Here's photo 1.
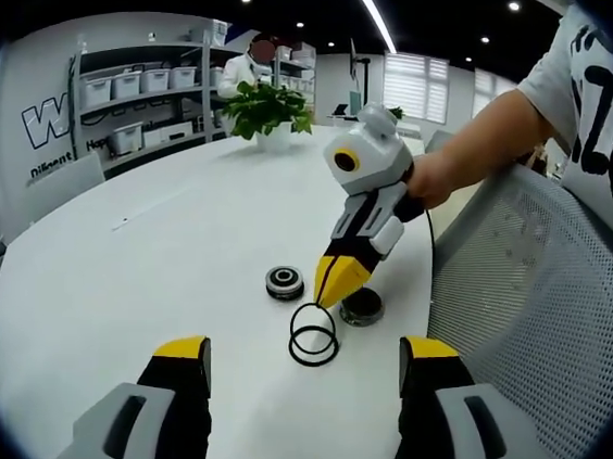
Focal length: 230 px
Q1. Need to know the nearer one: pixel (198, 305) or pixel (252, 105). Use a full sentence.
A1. Of pixel (198, 305) and pixel (252, 105), nearest the camera position is pixel (198, 305).

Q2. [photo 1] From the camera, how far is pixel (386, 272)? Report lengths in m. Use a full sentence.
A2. Seen from the camera, pixel (386, 272) lies at a depth of 0.286m.

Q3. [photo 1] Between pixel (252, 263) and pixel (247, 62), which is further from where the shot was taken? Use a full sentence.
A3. Looking at pixel (247, 62) and pixel (252, 263), the one further back is pixel (247, 62).

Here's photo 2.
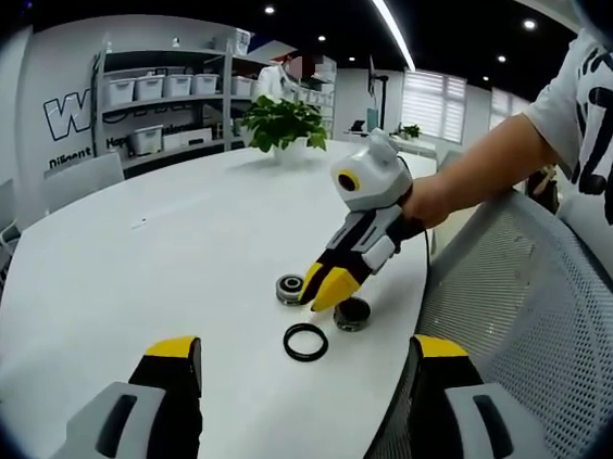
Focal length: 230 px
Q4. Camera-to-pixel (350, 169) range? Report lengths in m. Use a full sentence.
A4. In this image, the depth of pixel (350, 169) is roughly 0.233m.

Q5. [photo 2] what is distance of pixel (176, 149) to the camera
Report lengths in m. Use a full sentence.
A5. Pixel (176, 149) appears at a camera distance of 2.024m.

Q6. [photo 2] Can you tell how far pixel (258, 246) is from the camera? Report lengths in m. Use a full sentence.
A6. Looking through the camera, pixel (258, 246) is about 0.389m away.

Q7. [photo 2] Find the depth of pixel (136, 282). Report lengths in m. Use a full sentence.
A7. The z-distance from the camera to pixel (136, 282) is 0.278m.

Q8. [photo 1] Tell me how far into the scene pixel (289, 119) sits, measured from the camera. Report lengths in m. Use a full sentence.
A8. The z-distance from the camera to pixel (289, 119) is 0.834m.

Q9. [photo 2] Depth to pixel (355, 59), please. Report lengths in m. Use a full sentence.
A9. The image puts pixel (355, 59) at a depth of 4.354m.

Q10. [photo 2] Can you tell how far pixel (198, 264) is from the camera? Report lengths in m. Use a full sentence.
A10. The depth of pixel (198, 264) is 0.334m.

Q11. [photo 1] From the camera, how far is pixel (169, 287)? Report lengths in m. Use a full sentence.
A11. Relative to the camera, pixel (169, 287) sits at a depth of 0.253m.

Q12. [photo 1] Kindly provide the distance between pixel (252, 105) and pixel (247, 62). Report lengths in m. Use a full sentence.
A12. The vector from pixel (252, 105) to pixel (247, 62) has a length of 0.933m.

